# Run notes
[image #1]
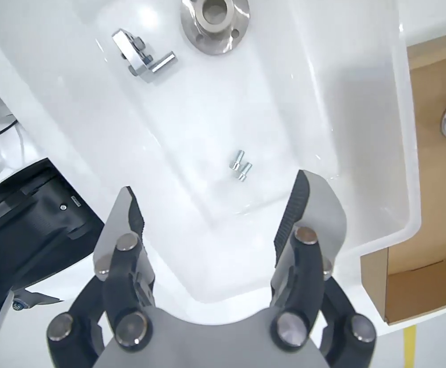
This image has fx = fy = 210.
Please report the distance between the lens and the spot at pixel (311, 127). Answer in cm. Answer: approximately 22.8 centimeters
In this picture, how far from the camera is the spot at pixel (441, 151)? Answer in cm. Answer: approximately 23.8 centimeters
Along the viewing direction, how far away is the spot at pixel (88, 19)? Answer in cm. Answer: approximately 17.6 centimeters
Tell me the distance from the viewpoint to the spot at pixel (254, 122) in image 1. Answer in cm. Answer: approximately 22.6 centimeters
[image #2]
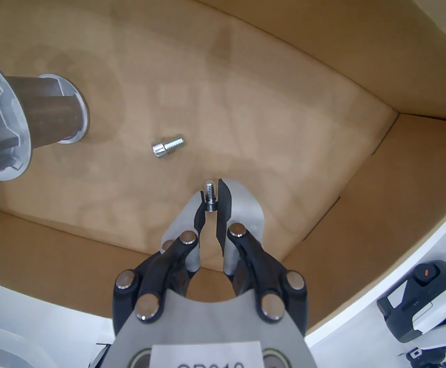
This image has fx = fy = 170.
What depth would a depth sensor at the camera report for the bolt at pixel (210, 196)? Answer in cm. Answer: approximately 12.2 centimeters
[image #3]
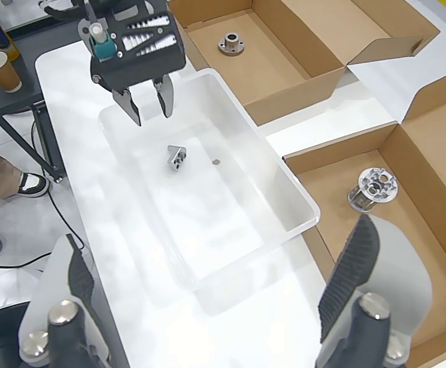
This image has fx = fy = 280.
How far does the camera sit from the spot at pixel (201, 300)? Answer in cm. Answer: approximately 38.1 centimeters
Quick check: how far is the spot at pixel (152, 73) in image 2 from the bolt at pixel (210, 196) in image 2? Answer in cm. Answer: approximately 9.2 centimeters
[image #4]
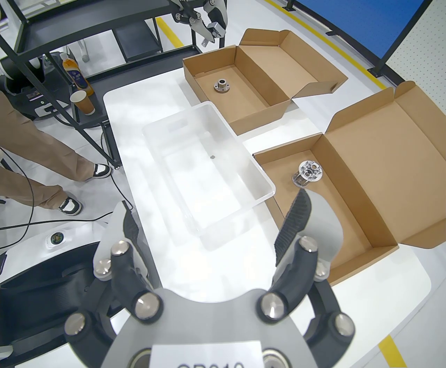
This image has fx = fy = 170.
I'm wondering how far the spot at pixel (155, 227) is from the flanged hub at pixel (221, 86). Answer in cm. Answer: approximately 50.0 centimeters
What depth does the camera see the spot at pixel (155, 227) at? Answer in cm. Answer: approximately 40.1 centimeters
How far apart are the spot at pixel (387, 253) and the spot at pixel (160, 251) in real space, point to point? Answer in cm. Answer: approximately 49.1 centimeters
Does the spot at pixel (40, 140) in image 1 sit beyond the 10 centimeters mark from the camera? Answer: yes
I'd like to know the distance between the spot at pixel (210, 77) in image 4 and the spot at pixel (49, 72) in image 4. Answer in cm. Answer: approximately 128.8 centimeters
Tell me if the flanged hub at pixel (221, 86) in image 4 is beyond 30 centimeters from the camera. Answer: yes
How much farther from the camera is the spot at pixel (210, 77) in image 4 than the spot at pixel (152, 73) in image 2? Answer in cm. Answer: 49.4 centimeters
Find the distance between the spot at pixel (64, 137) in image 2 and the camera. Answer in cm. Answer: approximately 10.4 centimeters
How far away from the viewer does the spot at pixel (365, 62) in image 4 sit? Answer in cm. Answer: approximately 165.1 centimeters
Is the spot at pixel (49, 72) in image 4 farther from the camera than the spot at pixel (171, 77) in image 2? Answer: yes
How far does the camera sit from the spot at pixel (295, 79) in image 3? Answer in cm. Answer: approximately 57.6 centimeters
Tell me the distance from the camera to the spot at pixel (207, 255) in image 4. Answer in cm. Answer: approximately 38.1 centimeters
